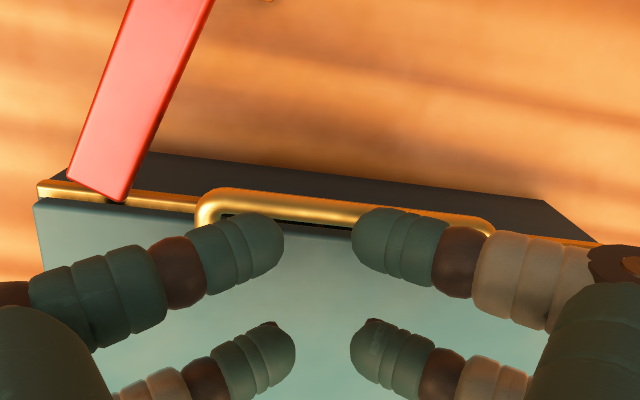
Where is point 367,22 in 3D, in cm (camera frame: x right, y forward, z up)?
(2.0, 16.2, 7.4)

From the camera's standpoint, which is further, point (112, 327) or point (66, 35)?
point (66, 35)

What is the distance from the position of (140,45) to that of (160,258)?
2.26 inches

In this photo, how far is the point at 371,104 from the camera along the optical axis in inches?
6.96

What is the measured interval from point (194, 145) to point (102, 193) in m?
0.07

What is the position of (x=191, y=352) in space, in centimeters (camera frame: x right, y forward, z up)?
(-5.3, 16.0, -6.3)

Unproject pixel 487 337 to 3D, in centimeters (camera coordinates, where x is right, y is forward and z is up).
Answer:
(7.0, 16.1, -5.7)

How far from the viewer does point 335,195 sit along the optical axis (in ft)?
0.54

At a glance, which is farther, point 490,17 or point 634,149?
point 634,149

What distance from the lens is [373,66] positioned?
0.557 feet

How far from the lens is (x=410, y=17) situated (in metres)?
0.16

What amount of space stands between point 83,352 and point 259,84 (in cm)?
13.5

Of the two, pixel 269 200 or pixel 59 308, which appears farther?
pixel 269 200

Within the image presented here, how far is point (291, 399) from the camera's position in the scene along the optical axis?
0.571ft

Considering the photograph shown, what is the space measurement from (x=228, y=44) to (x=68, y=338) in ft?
0.45

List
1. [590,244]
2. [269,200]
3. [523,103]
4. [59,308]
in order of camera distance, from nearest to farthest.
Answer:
[59,308] < [269,200] < [590,244] < [523,103]

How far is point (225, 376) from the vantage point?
0.10 meters

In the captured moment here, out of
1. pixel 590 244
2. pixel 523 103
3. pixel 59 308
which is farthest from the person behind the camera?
pixel 523 103

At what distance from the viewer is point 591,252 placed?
7.2 cm

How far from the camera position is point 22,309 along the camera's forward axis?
63 mm

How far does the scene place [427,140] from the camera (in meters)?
0.18

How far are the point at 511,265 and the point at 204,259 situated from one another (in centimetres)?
6.2

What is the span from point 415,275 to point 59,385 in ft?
0.21
